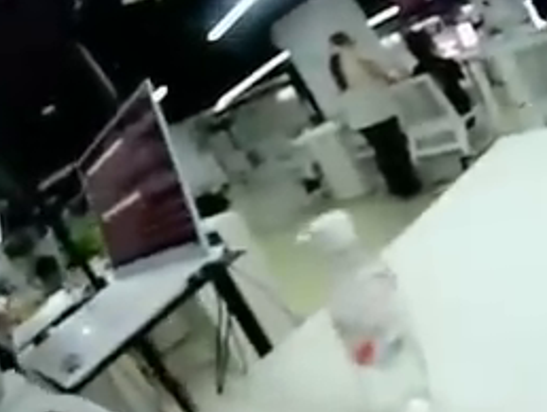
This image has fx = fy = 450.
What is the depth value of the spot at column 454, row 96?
284.8 cm

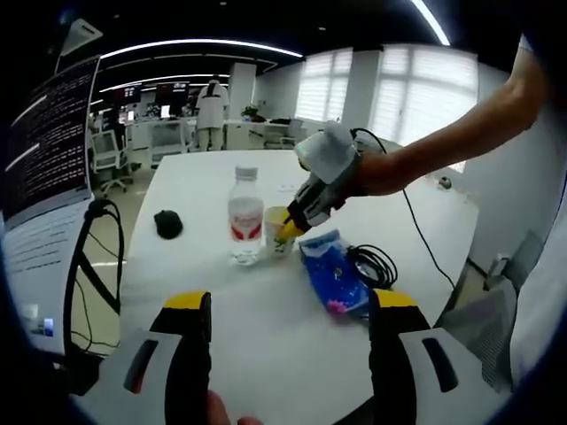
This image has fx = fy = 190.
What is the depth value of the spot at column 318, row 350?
20.4 cm

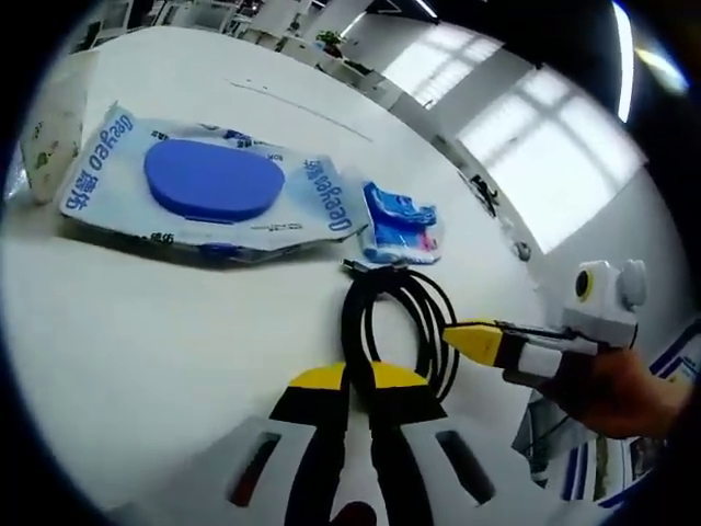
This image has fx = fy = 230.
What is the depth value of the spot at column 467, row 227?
53.0 cm

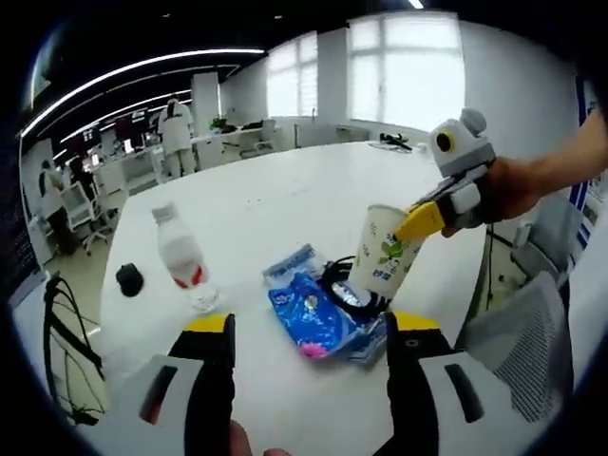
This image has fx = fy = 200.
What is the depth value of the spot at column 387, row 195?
64.9 cm

